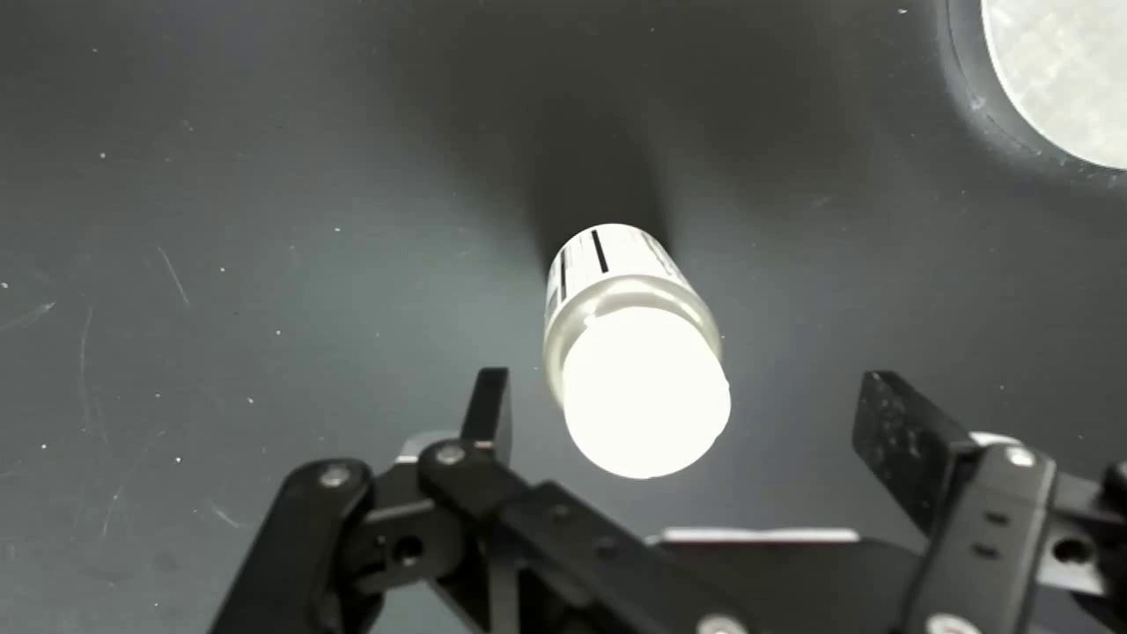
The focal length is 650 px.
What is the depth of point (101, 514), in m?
0.289
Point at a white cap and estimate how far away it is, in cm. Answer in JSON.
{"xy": [647, 399], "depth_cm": 15.9}
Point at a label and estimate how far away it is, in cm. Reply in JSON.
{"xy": [608, 252], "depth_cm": 20.9}
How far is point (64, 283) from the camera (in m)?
0.254
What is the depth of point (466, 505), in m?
0.100
